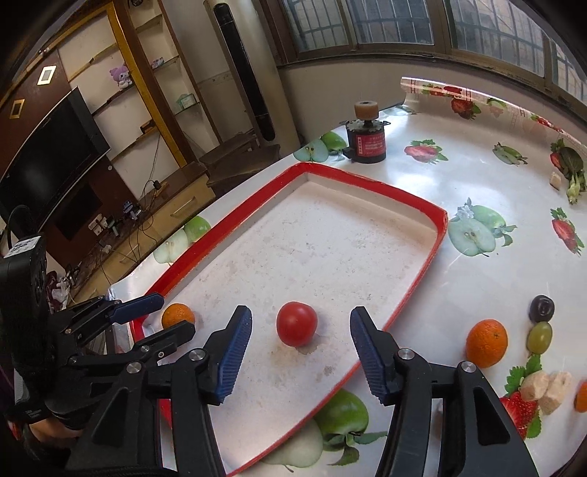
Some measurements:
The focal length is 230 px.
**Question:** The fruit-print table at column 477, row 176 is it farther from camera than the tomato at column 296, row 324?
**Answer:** Yes

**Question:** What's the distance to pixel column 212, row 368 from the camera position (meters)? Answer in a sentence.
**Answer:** The depth of pixel column 212, row 368 is 0.069 m.

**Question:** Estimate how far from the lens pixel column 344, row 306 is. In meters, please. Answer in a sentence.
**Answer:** The z-distance from the camera to pixel column 344, row 306 is 0.180 m.

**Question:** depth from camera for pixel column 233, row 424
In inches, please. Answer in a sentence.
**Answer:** The distance between the lens and pixel column 233, row 424 is 5.3 in.

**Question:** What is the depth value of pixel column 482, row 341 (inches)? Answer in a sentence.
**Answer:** Measured from the camera, pixel column 482, row 341 is 4.2 in away.

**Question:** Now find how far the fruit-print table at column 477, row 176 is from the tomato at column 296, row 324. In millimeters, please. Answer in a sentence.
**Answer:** Between the tomato at column 296, row 324 and the fruit-print table at column 477, row 176, the distance is 313 mm.

